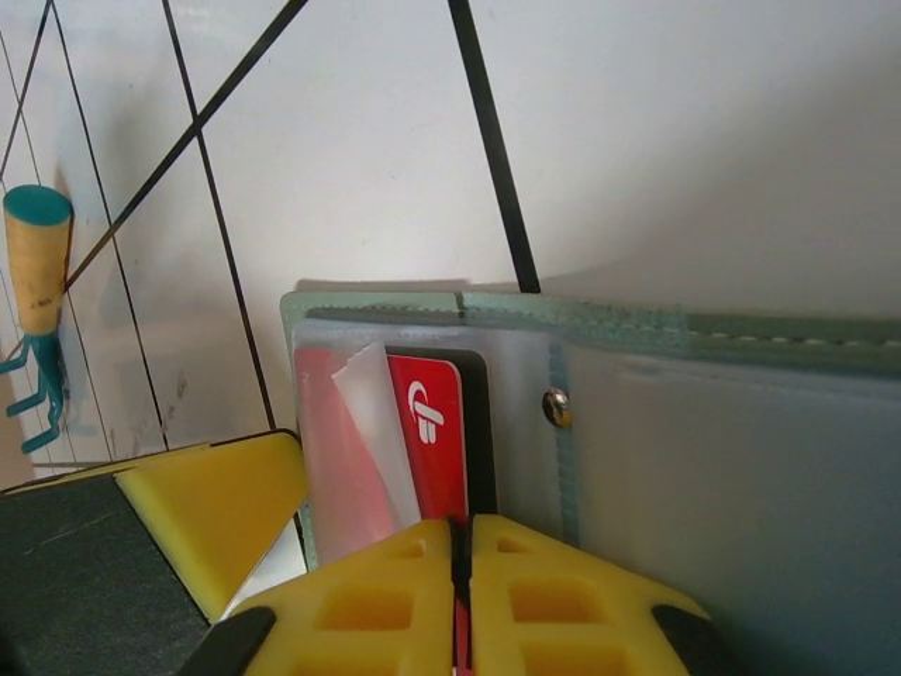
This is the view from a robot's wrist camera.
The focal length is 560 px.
The approach depth from the fingertips to the red credit card is about 0.010 m.
The metal snap stud lies roughly 0.030 m from the fingertips.
The sideways correction needed to align the end effector with the red credit card is 0.005 m left.
